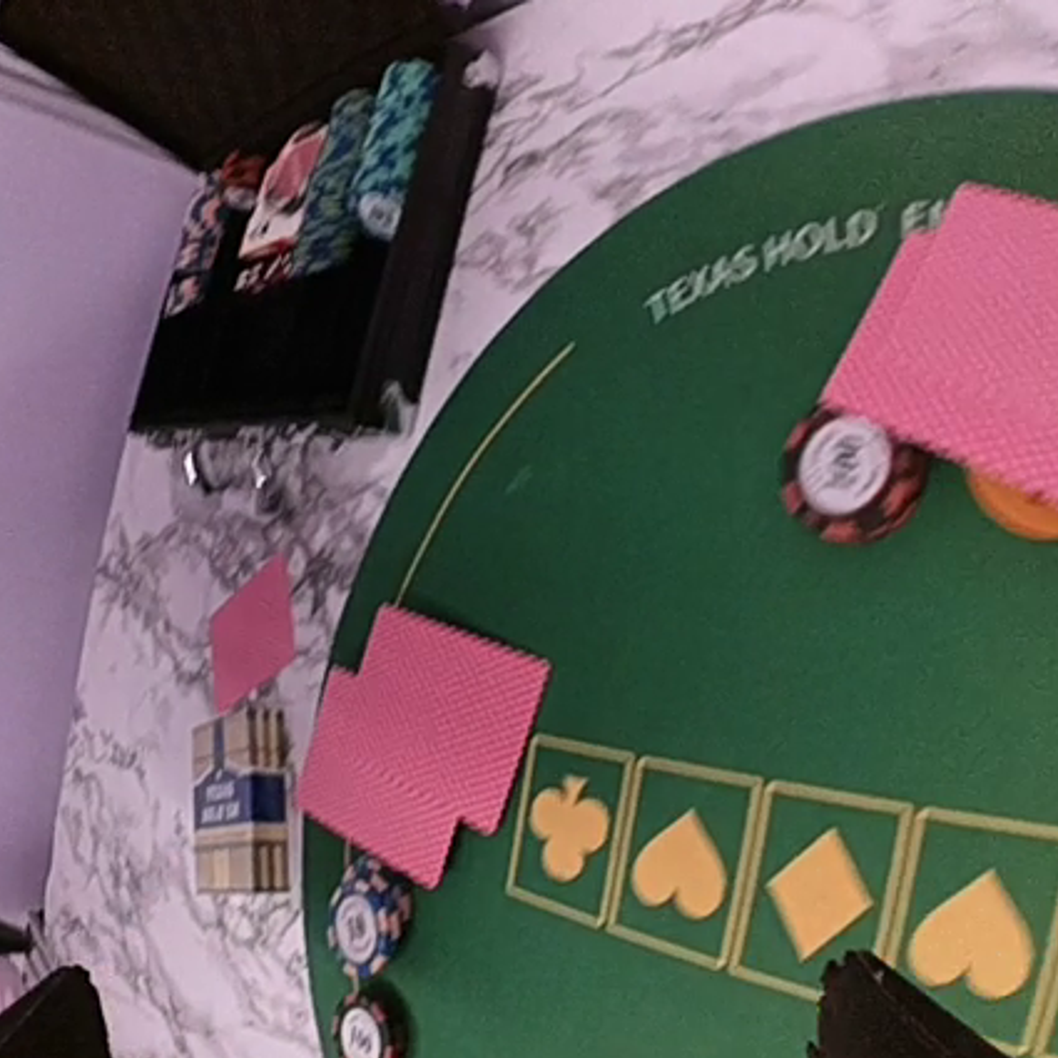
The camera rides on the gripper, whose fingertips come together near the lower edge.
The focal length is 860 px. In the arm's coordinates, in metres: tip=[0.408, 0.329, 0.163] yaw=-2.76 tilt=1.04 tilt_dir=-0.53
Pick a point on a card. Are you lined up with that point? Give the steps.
Card: at (690, 815)
Going straight down, the gripper lands at: (886, 905)
Gap right in the image ≈ -0.059 m
Gap up in the image ≈ 0.029 m
Image right, in the arm's axes = (cos(yaw), sin(yaw)) = (cos(-2.76), sin(-2.76)) = (-0.928, -0.372)
Image up, in the arm's axes = (-sin(yaw), cos(yaw)) = (0.372, -0.928)
Move = gap right × image right + gap up × image up = -0.059 × (-0.928, -0.372) + 0.029 × (0.372, -0.928) = (0.066, -0.005) m
Target = tip + move = (0.408, 0.329) + (0.066, -0.005) = (0.474, 0.324) m
Length of the move = √(0.066² + (-0.005)²) = 0.066 m
Lined up (within 0.02 m)? 0.066 ≥ 0.02, so no
